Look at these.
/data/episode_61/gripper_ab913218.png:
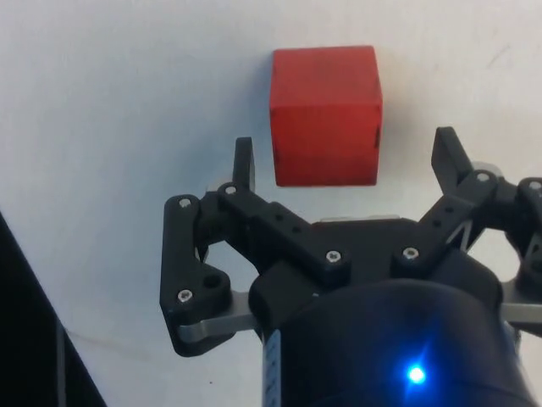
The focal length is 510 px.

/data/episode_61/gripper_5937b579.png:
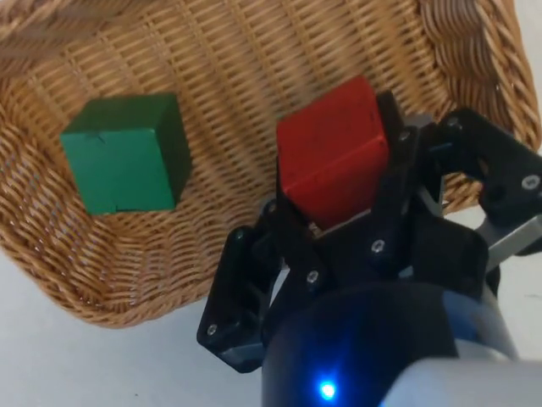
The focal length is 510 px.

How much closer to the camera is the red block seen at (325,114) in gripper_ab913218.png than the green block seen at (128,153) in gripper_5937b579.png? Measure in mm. 38 millimeters
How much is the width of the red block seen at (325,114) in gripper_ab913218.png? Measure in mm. ~50 millimeters
